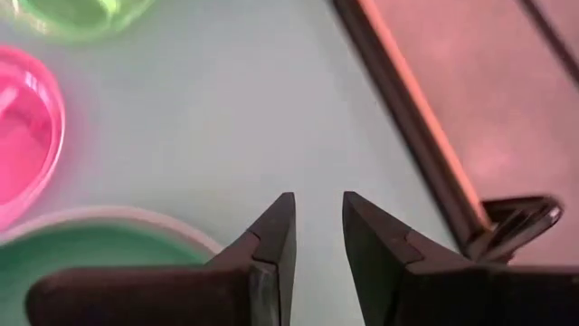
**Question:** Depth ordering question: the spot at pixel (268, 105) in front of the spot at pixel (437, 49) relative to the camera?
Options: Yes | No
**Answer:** Yes

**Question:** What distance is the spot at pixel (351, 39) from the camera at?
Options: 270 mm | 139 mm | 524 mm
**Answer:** 270 mm

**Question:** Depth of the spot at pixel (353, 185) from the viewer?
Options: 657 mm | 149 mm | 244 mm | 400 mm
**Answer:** 244 mm

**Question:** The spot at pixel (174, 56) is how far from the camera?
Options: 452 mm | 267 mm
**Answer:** 267 mm

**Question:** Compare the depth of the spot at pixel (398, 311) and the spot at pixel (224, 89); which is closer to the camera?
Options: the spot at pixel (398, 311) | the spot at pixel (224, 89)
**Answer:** the spot at pixel (398, 311)

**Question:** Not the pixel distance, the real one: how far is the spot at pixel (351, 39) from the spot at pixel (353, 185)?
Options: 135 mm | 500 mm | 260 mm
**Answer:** 135 mm

